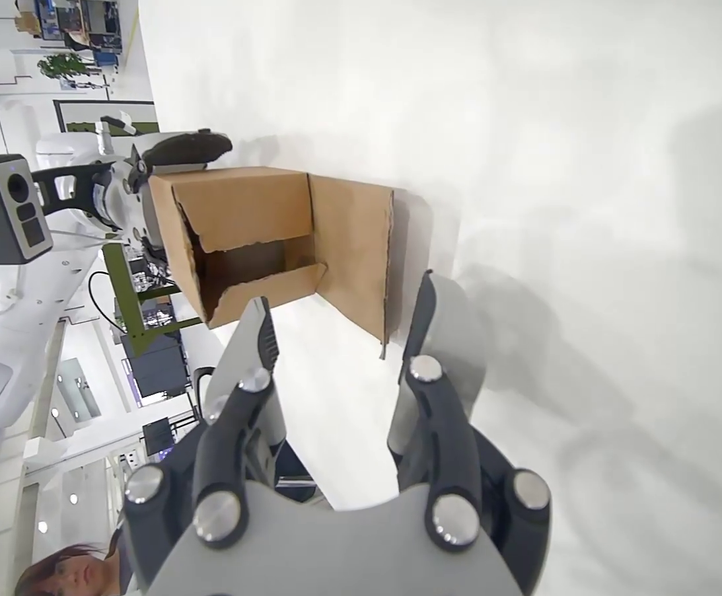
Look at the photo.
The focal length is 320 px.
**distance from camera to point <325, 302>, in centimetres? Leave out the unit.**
22.6

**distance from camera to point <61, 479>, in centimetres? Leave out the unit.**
445.2

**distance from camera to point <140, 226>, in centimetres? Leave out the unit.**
23.8

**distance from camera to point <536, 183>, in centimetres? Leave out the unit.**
9.2

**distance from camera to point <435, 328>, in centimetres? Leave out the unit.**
8.9

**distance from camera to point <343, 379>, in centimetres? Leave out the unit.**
23.9

